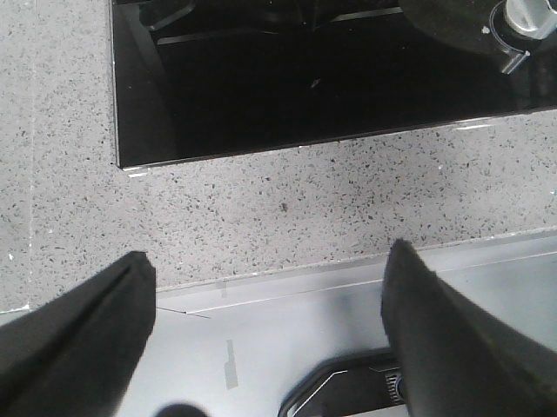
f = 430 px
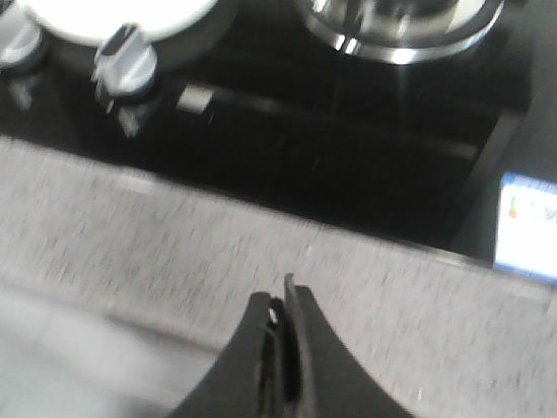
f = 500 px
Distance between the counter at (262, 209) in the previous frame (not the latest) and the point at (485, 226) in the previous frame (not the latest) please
14.9 cm

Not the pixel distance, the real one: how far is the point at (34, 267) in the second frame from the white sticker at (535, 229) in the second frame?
30.2 cm

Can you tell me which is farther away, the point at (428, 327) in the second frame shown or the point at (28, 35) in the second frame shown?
The point at (28, 35) in the second frame shown

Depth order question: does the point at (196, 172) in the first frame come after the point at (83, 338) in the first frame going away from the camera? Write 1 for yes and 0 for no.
1

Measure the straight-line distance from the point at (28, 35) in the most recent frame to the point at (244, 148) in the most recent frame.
18.7 cm

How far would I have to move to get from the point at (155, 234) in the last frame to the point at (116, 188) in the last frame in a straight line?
4.4 cm

